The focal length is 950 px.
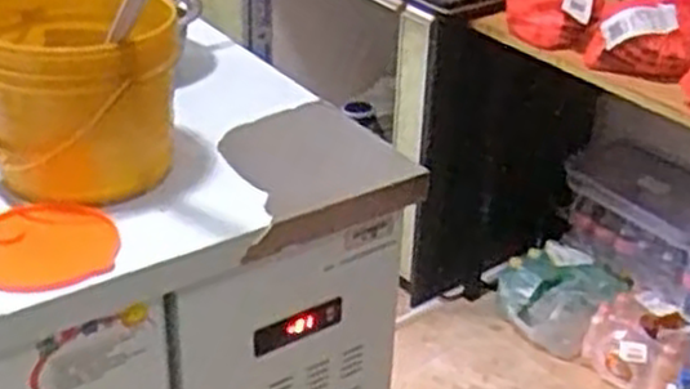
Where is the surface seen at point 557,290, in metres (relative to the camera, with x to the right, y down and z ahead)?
(0.467, 0.211, 2.058)

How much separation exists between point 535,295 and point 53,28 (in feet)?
4.144

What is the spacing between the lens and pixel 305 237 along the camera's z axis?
46.98 inches

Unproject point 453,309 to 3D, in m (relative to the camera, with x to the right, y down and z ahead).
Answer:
(0.251, 0.267, 2.191)

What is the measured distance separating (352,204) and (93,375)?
0.373 metres

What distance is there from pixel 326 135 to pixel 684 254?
0.972 m

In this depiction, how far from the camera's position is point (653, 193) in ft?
6.899

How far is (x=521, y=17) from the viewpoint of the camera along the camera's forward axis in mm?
1738

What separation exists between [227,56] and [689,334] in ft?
3.543

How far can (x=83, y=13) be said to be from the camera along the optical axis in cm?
119.2

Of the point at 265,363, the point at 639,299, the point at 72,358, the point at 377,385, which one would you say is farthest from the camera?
the point at 639,299

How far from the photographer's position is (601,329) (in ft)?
6.552

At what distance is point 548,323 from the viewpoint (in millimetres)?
2057

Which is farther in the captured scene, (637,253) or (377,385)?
(637,253)

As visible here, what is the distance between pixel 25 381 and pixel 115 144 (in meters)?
0.293

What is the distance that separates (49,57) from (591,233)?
1.391m

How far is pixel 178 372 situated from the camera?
3.908 ft

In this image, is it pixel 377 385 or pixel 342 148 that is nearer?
pixel 342 148

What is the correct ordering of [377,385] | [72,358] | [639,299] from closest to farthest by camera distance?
[72,358] → [377,385] → [639,299]

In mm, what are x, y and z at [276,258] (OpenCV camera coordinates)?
(-83, 78, 1178)

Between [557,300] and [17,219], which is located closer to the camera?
[17,219]

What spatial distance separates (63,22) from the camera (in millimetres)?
1194

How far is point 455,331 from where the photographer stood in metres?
2.154
